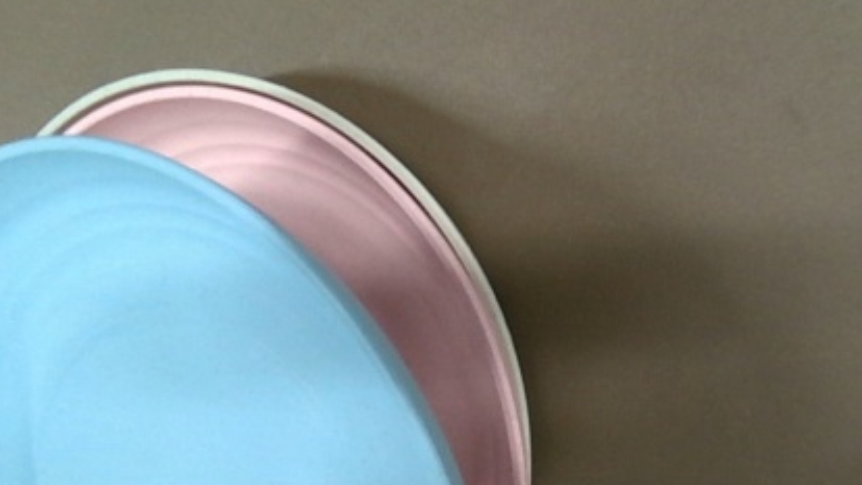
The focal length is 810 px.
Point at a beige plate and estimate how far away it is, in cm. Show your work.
Position in the image: (475, 271)
Edge pixels: (148, 74), (530, 458)
Apparent size = sqrt((530 - 148)**2 + (458 - 74)**2) = 542 px
Actual size ~ 15.9 cm
Distance from the camera = focal length * actual size / apparent size = 810 * 15.9 / 542 = 23.8 cm
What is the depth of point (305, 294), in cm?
18.3
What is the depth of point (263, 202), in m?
0.225
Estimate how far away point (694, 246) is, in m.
0.210
